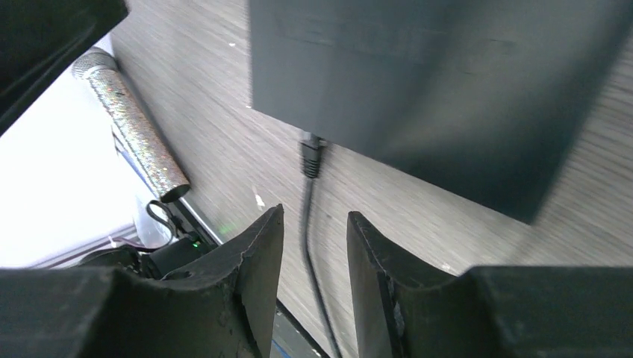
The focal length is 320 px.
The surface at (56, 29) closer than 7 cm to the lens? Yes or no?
No.
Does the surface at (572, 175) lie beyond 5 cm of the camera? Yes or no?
Yes.
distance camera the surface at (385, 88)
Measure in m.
The camera is 0.128 m from the surface at (385, 88).
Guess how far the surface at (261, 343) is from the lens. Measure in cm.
10.1 cm or so.
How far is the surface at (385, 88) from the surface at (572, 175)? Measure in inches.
Around 3.0 in.
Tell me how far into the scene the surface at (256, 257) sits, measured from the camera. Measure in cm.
The surface at (256, 257) sits about 9.1 cm away.
